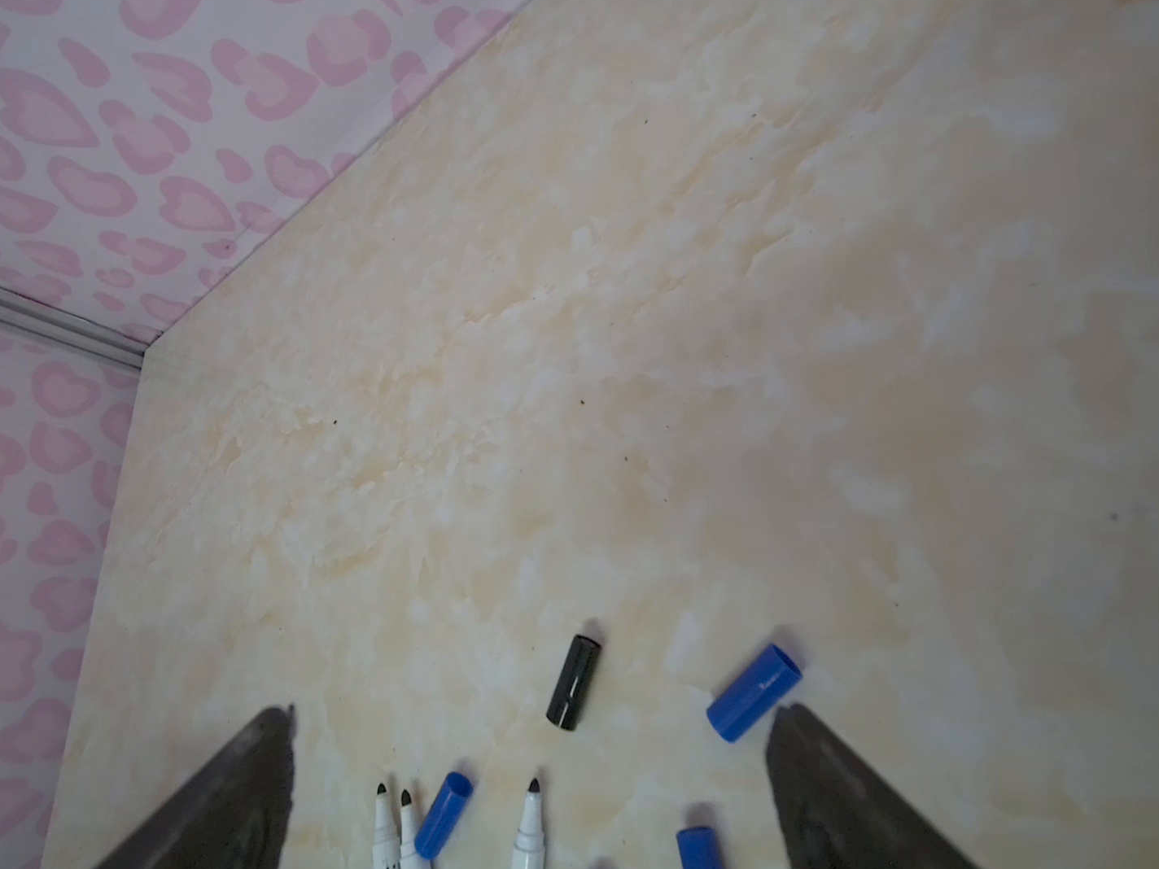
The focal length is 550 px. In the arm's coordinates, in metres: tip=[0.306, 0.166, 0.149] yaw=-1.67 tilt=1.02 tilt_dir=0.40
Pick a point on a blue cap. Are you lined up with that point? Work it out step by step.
Blue cap: pixel (763, 683)
Where the gripper would land if lowered vertically: (751, 695)
Offset right in the image ≈ 0.005 m
Offset up in the image ≈ 0.004 m
Image right, in the arm's axes = (cos(yaw), sin(yaw)) = (cos(-1.67), sin(-1.67)) = (-0.099, -0.995)
Image up, in the arm's axes = (-sin(yaw), cos(yaw)) = (0.995, -0.099)
Move = offset right * image right + offset up * image up = 0.005 * (-0.099, -0.995) + 0.004 * (0.995, -0.099) = (0.003, -0.005) m
Target = tip + move = (0.306, 0.166) + (0.003, -0.005) = (0.309, 0.161) m
Distance to move = sqrt(0.003^2 + (-0.005)^2) = 0.006 m
Lined up (within 0.02 m)? 0.006 < 0.02, so yes
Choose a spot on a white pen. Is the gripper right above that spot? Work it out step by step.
White pen: pixel (383, 853)
Where the gripper would land if lowered vertically: (751, 695)
Offset right in the image ≈ -0.185 m
Offset up in the image ≈ -0.071 m
Image right, in the arm's axes = (cos(yaw), sin(yaw)) = (cos(-1.67), sin(-1.67)) = (-0.099, -0.995)
Image up, in the arm's axes = (-sin(yaw), cos(yaw)) = (0.995, -0.099)
Move = offset right * image right + offset up * image up = -0.185 * (-0.099, -0.995) + (-0.071) * (0.995, -0.099) = (-0.052, 0.191) m
Target = tip + move = (0.306, 0.166) + (-0.052, 0.191) = (0.254, 0.357) m
Distance to move = sqrt((-0.052)^2 + 0.191^2) = 0.198 m
Lined up (within 0.02 m)? 0.198 >= 0.02, so no
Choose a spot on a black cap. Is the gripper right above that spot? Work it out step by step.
Black cap: pixel (568, 696)
Where the gripper would land if lowered vertically: (751, 695)
Offset right in the image ≈ -0.076 m
Offset up in the image ≈ -0.003 m
Image right, in the arm's axes = (cos(yaw), sin(yaw)) = (cos(-1.67), sin(-1.67)) = (-0.099, -0.995)
Image up, in the arm's axes = (-sin(yaw), cos(yaw)) = (0.995, -0.099)
Move = offset right * image right + offset up * image up = -0.076 * (-0.099, -0.995) + (-0.003) * (0.995, -0.099) = (0.005, 0.076) m
Target = tip + move = (0.306, 0.166) + (0.005, 0.076) = (0.311, 0.242) m
Distance to move = sqrt(0.005^2 + 0.076^2) = 0.076 m
Lined up (within 0.02 m)? 0.076 >= 0.02, so no
